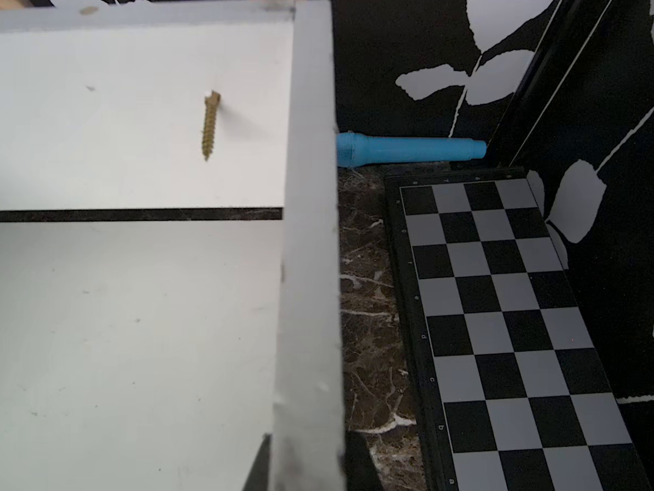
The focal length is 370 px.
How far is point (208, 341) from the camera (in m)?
0.181
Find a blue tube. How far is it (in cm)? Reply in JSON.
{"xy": [361, 149], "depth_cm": 50.8}
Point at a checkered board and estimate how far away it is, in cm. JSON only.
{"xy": [533, 465], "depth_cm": 32.2}
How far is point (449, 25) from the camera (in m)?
0.395
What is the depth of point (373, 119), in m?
0.499
